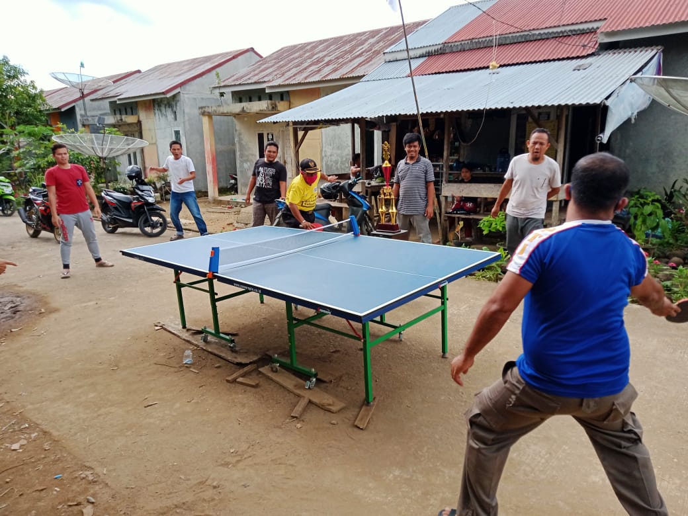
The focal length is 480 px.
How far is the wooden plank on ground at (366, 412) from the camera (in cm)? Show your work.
Endpoints: (375, 397), (360, 429)
True span ≈ 23.8 cm
Apparent span = √((375 - 360)² + (429 - 397)²) = 35 px
Distance from the camera = focal length · true span / apparent span = 480 · 23.8 / 35 = 326.4 cm
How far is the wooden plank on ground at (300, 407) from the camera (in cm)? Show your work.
Endpoints: (306, 397), (293, 419)
True span ≈ 17.6 cm
Apparent span = √((306 - 293)² + (419 - 397)²) = 26 px
Distance from the camera = focal length · true span / apparent span = 480 · 17.6 / 26 = 324.9 cm
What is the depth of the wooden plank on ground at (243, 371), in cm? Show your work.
Endpoints: (226, 381), (257, 364)
True span ≈ 28.6 cm
Apparent span = √((257 - 226)² + (381 - 364)²) = 35 px
Distance from the camera = focal length · true span / apparent span = 480 · 28.6 / 35 = 392.2 cm
